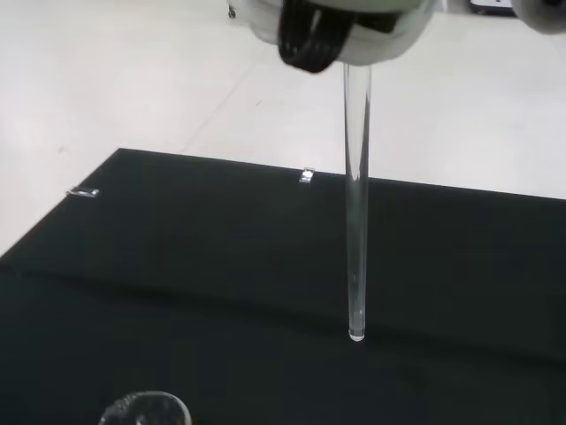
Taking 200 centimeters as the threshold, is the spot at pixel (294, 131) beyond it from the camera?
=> Yes.
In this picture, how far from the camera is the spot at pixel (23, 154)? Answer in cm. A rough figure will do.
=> 236 centimeters.
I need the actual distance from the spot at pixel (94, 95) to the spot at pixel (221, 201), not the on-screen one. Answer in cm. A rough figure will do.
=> 235 centimeters.
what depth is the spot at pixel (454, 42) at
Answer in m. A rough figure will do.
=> 3.51 meters.
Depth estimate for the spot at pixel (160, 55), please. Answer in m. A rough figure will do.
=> 3.40 meters.
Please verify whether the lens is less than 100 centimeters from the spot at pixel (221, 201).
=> Yes.
